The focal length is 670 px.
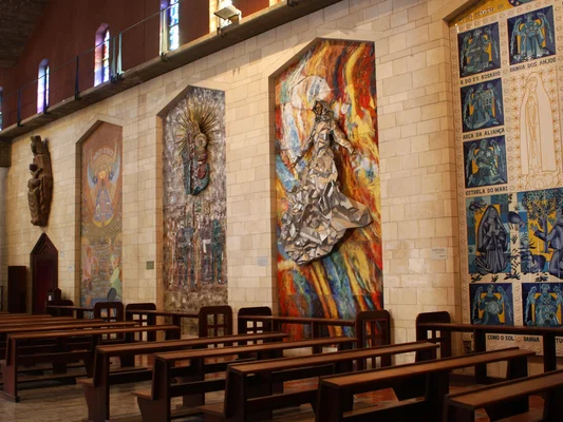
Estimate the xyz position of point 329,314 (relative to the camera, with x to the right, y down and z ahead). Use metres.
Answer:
(0.69, 1.52, 9.74)

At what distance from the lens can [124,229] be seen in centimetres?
1405

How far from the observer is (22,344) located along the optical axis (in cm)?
894

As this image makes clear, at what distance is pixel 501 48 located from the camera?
8103 millimetres

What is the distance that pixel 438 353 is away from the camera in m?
8.30

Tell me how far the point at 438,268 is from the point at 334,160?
2.38m

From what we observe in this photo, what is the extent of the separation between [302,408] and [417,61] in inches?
188

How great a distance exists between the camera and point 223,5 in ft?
35.3

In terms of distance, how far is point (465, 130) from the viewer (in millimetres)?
8388

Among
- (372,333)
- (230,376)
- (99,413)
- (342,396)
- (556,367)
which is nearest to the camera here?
(342,396)

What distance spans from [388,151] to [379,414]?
17.7 feet

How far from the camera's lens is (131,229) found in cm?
1383

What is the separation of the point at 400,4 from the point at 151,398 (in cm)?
634

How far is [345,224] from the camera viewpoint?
31.3ft

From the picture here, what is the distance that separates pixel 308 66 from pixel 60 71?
9457 millimetres

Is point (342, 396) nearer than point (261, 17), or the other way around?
point (342, 396)

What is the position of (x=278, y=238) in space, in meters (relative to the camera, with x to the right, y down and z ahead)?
(-0.05, 0.45, 10.70)

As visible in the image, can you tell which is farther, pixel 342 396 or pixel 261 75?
pixel 261 75

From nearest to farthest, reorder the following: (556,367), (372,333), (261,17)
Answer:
(556,367) < (372,333) < (261,17)

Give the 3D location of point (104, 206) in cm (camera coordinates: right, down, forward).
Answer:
(-405, -11, 1514)

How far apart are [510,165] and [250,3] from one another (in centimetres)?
569

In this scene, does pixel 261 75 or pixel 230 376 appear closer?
pixel 230 376

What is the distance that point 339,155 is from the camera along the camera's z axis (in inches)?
387
